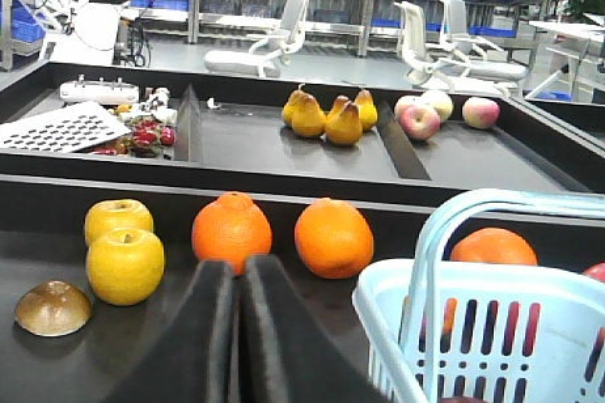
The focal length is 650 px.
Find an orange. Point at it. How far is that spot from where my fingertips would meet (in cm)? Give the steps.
Where the fingertips would meet: pixel (239, 301), depth ≈ 12.0 cm
Orange: pixel (333, 236), depth ≈ 73.7 cm
Forward = object depth - fingertip depth = 73.7 - 12.0 = 61.7 cm
Right of the fingertips ≈ 10.8 cm
Down from the fingertips ≈ 8.0 cm
Total distance = √(forward² + right² + down²) = √(61.7² + 10.8² + 8.0²) = 63.1 cm
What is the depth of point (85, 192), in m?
0.81
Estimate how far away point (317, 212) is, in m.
0.76
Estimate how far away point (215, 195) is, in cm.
81.8
